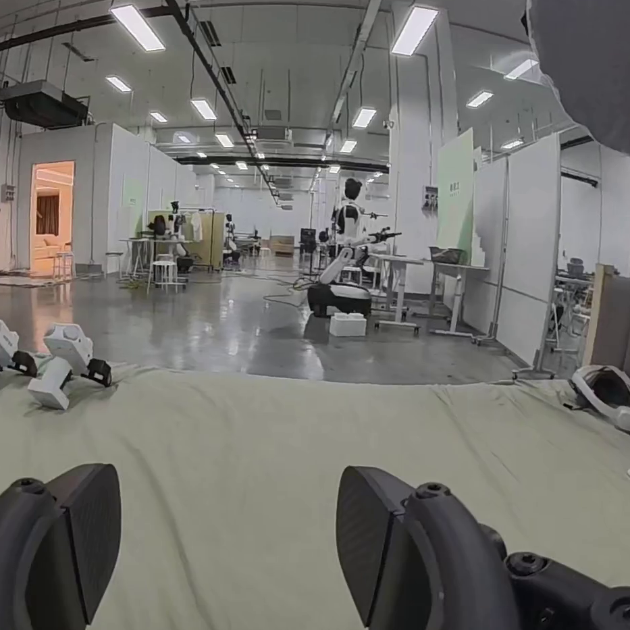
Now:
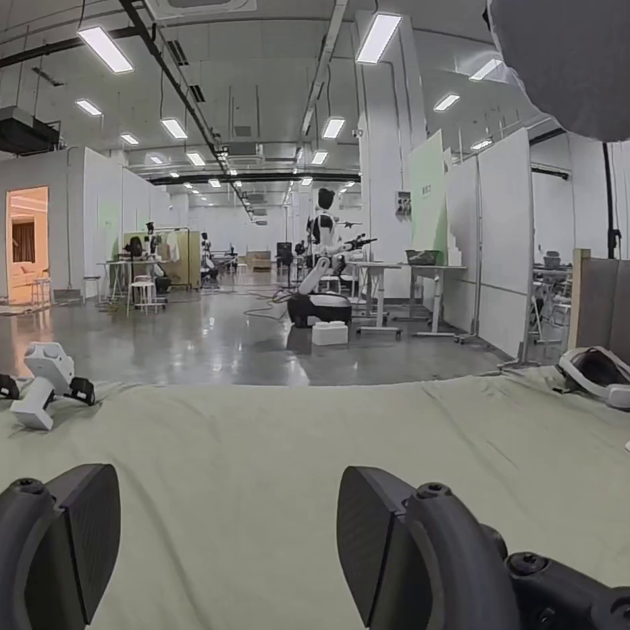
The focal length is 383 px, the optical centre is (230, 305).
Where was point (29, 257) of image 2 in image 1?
[52, 230]
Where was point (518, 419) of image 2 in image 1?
[525, 432]
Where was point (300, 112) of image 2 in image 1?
[332, 99]
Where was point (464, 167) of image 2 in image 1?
[493, 166]
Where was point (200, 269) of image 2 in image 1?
[222, 251]
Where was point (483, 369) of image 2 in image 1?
[498, 374]
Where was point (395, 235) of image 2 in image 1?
[420, 230]
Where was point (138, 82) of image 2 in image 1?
[169, 61]
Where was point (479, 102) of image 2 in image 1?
[512, 102]
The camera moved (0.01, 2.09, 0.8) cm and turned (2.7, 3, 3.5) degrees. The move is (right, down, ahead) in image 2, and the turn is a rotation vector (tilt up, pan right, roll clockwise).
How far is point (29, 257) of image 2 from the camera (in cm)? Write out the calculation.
In image 1: (52, 230)
Lens distortion: too large to triangulate
Estimated depth ≈ 688.3 cm
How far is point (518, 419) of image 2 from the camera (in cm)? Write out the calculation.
In image 1: (525, 432)
Lens distortion: too large to triangulate
Estimated depth ≈ 66.4 cm
